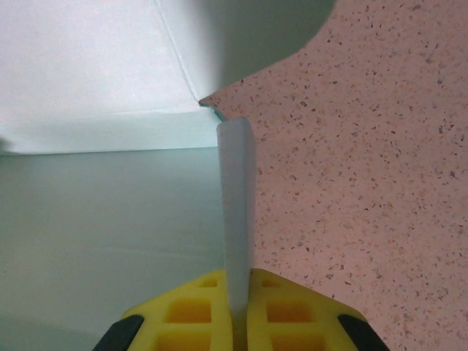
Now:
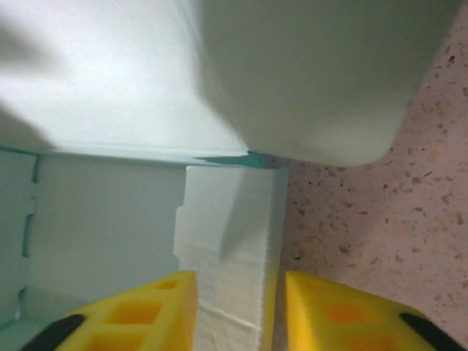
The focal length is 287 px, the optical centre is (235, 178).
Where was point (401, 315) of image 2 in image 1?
on the gripper
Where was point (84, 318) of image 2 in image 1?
on the gripper
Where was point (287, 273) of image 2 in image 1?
on the gripper
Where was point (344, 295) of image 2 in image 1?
on the gripper
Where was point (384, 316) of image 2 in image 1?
on the gripper
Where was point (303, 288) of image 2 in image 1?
on the gripper
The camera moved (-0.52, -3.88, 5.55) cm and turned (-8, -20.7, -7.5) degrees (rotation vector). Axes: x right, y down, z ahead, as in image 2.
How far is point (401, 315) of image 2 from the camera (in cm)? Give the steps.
In image 1: it moves with the camera, so can't triangulate
Estimated depth: about 6.3 cm
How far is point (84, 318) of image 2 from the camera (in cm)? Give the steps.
In image 1: it moves with the camera, so can't triangulate
Estimated depth: about 6.3 cm
